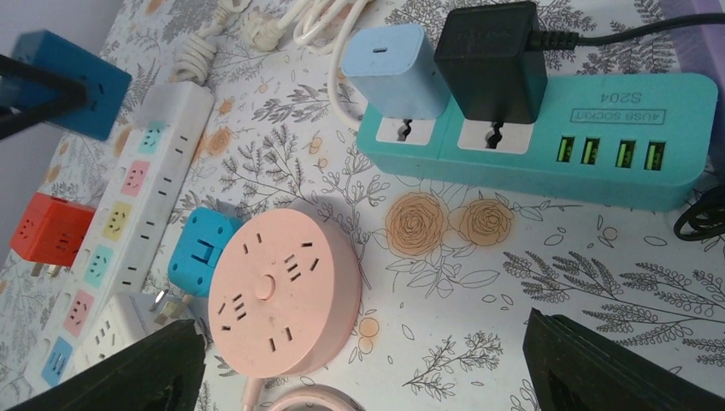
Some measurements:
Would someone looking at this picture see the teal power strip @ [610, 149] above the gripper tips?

Yes.

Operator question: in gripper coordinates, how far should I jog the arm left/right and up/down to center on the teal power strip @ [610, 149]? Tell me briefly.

It's 0.097 m right and 0.030 m up.

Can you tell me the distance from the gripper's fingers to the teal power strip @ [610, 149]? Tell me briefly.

It's 0.127 m.

